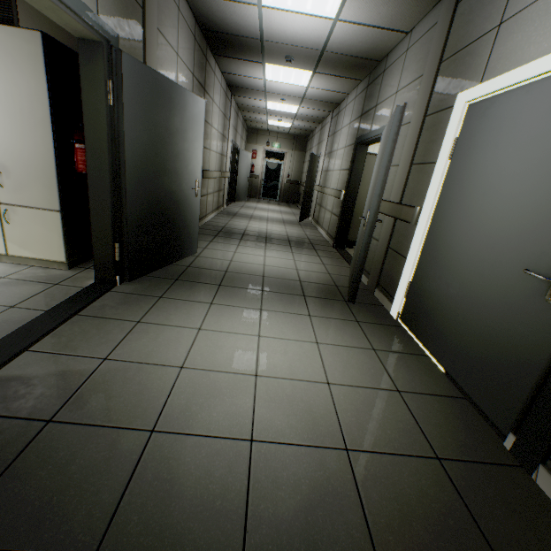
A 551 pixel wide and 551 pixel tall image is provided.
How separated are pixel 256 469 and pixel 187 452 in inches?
13.2

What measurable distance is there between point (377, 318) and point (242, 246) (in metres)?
2.88

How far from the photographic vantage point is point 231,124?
8642 millimetres

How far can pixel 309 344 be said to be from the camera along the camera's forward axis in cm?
238

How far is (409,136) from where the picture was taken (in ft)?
10.9

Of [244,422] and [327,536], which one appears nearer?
[327,536]

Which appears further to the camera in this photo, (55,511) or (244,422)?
(244,422)

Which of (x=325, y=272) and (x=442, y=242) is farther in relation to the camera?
(x=325, y=272)

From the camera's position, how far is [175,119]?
10.2 feet

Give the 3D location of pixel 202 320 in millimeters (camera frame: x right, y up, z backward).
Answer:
(-641, -399, -2498)

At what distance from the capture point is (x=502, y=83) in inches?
79.9

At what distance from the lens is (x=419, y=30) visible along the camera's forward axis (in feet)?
11.4

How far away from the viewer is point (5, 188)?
9.01 ft

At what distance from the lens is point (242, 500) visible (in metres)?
1.18

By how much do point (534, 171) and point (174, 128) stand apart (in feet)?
10.5

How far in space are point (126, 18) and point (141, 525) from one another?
11.8 feet

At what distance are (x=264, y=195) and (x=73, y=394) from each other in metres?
14.5

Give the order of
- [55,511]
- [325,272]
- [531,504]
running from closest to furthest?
[55,511] → [531,504] → [325,272]

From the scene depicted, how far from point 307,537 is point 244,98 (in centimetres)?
969

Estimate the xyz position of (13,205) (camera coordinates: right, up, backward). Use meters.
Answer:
(-2.60, 0.69, -2.80)

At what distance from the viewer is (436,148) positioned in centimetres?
279

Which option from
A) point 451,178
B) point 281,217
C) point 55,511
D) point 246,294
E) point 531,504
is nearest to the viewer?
point 55,511

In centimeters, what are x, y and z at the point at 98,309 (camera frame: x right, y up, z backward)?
(-152, -29, -243)
